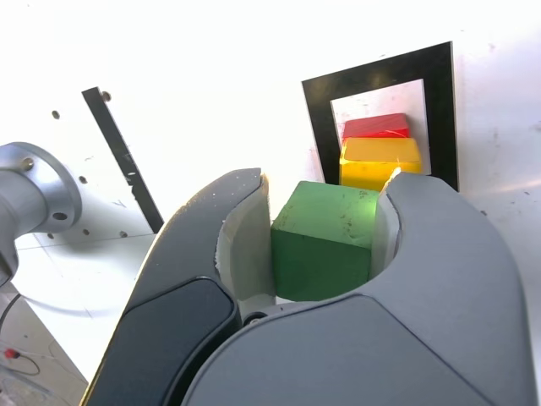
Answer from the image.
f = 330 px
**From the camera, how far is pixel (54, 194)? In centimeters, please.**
Maybe 33.6 centimeters.

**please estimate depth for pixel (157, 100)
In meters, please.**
Approximately 0.274 meters.

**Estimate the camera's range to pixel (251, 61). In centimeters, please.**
Estimated at 24.0 centimeters.

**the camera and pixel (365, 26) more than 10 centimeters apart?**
Yes.

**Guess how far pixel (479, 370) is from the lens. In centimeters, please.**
Roughly 5.0 centimeters from the viewpoint.

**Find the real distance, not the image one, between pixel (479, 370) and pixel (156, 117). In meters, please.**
Just about 0.283 meters.

